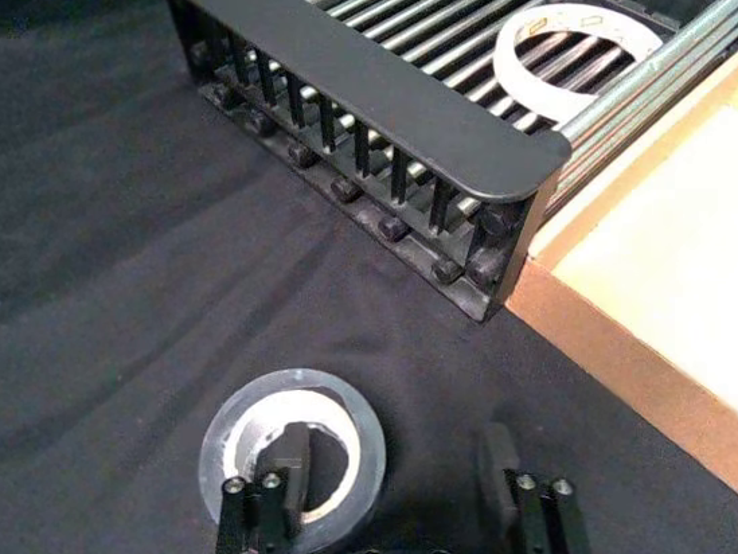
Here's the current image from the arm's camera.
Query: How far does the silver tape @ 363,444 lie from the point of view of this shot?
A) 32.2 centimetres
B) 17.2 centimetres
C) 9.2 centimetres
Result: B)
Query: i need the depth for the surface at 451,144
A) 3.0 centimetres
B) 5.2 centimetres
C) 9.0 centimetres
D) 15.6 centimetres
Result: D)
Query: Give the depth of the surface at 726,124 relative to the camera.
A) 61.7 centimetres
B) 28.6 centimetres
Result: B)
